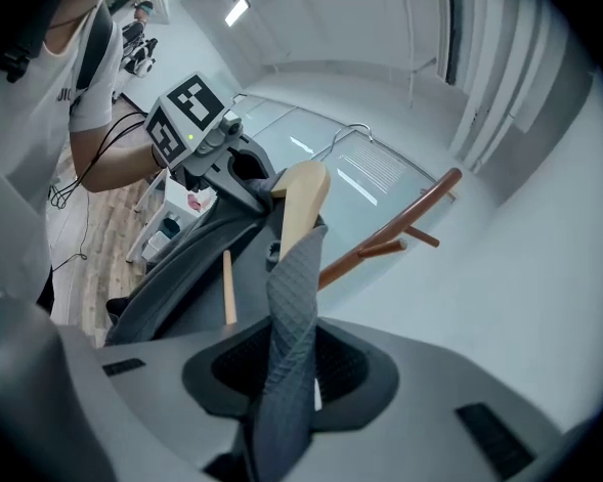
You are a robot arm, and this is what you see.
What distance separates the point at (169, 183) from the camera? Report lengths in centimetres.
69.2
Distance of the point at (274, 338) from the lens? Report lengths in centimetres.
8.0
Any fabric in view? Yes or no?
Yes
